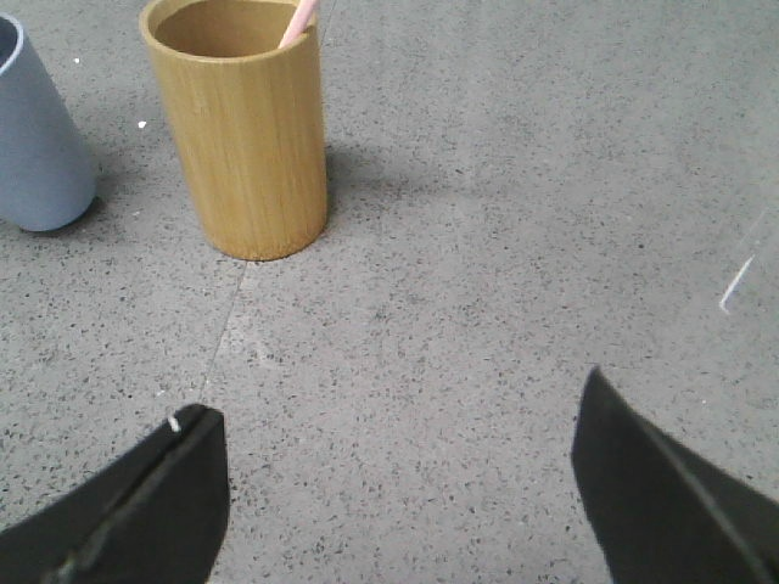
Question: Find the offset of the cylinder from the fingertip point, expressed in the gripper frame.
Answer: 7.4 cm to the left / 3.3 cm up / 19.8 cm forward

